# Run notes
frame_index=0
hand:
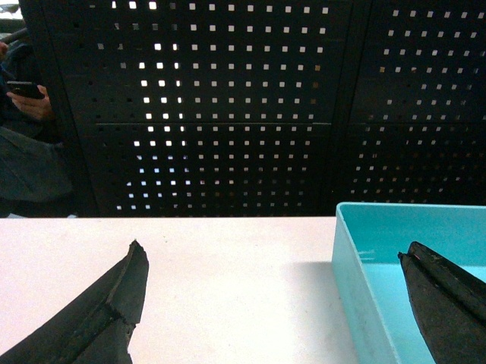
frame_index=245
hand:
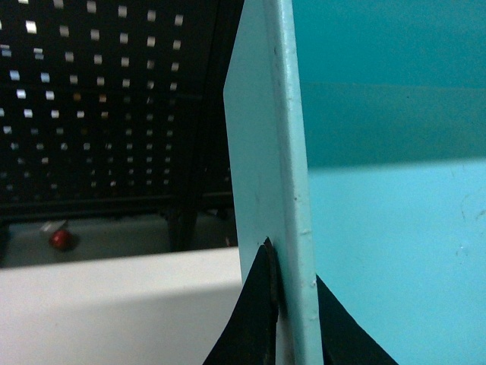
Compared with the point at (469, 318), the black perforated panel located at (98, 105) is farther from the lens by 349 millimeters.
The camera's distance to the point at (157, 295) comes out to 383 millimeters.
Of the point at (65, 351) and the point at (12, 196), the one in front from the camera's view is the point at (65, 351).
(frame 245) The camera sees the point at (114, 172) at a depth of 568 millimeters.
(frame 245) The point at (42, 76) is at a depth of 463 millimeters.
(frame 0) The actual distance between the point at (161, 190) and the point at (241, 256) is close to 406 millimeters.
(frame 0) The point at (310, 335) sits 349 millimeters from the camera.
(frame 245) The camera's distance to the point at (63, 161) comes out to 502 millimeters.
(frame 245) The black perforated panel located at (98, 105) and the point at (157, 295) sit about 355 millimeters from each other.
